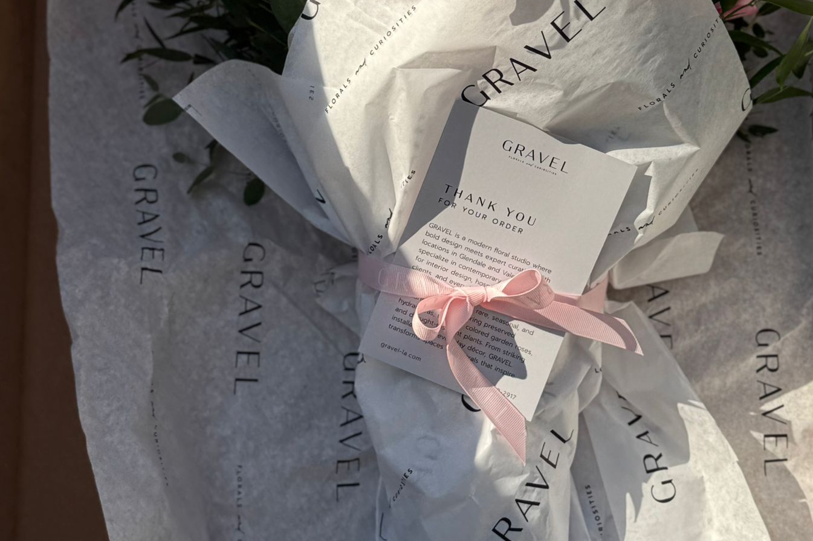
What's the distance from my viewpoint to the wrapped bouquet @ [511, 214], in centimetres?
=> 60.2
Any idea how far the wrapped bouquet @ [511, 214] is from the pink grosgrain ribbon @ [506, 303], in centimetres?
=> 4.3
How far off is the pink grosgrain ribbon @ [506, 303] from whoever took this picture, in centimetres?
=> 60.6
